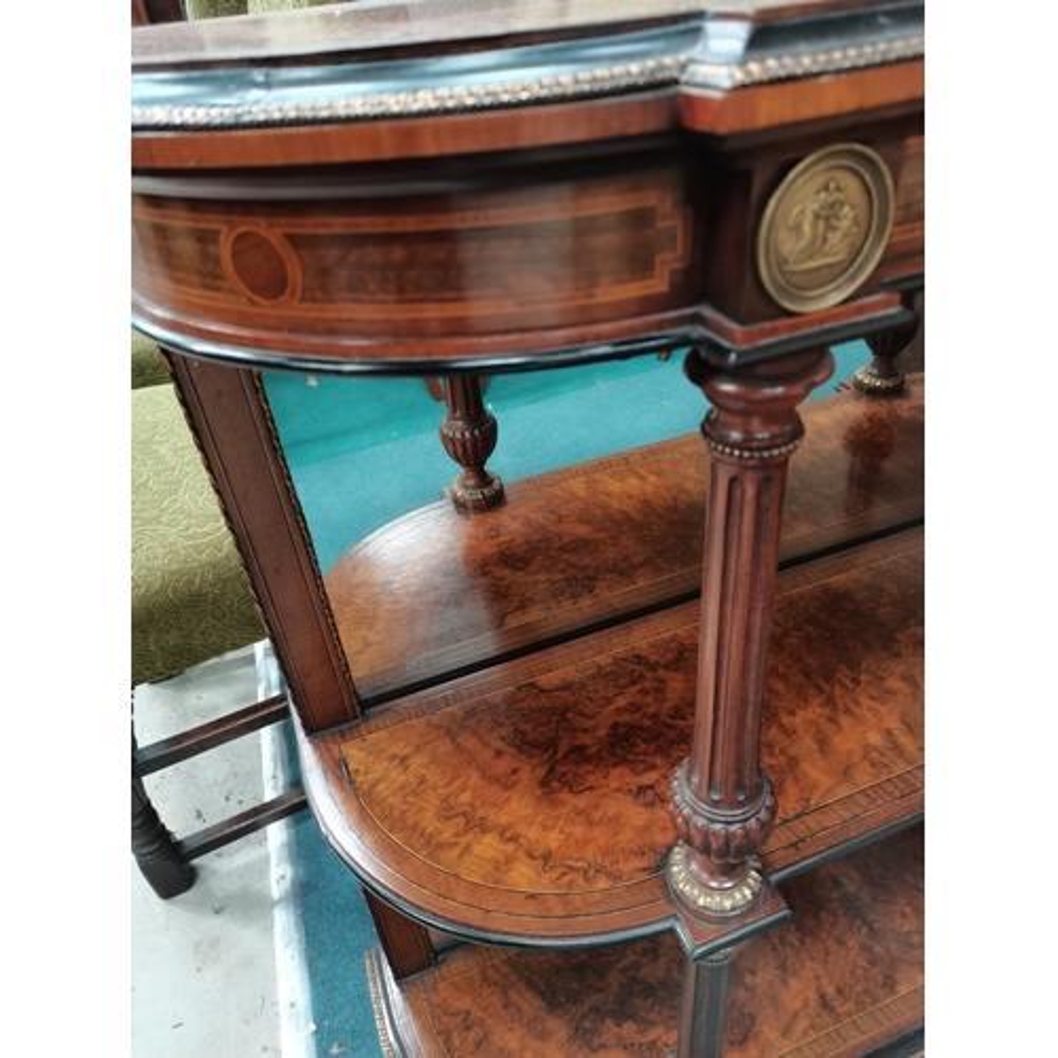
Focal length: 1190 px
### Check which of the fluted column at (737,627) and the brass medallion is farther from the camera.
The fluted column

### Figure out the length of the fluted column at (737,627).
About 31.3 centimeters

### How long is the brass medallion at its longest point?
About 8.6 centimeters

